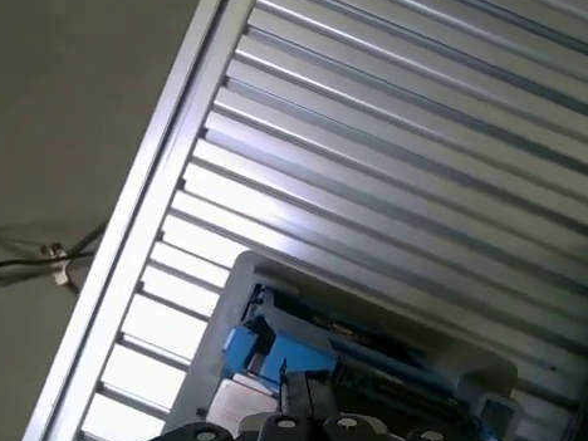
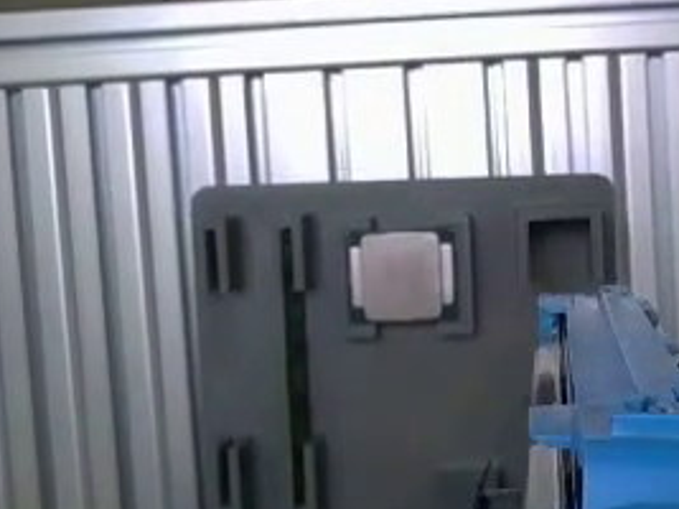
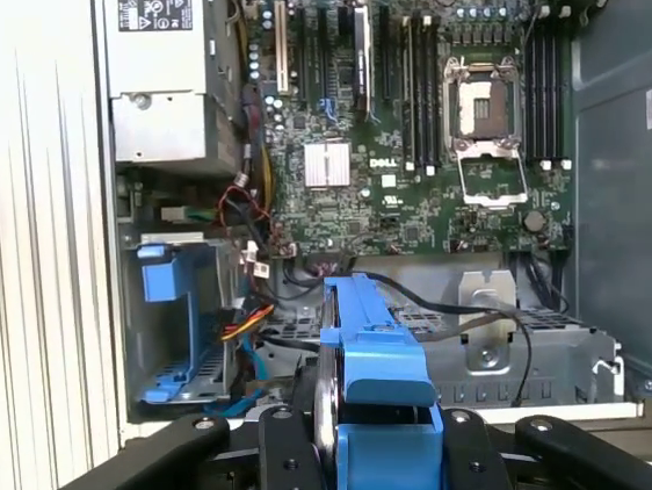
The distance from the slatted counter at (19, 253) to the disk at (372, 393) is 20 inches.
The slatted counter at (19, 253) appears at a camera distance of 19 inches.
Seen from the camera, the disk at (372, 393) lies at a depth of 4 inches.
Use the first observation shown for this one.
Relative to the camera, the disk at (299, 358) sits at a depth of 8 inches.
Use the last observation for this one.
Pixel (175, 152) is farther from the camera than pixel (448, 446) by 9 inches.
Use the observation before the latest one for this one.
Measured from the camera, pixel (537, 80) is 19 inches away.
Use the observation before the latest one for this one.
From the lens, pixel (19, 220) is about 21 inches away.
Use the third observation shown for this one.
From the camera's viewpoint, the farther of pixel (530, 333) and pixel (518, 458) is pixel (530, 333).
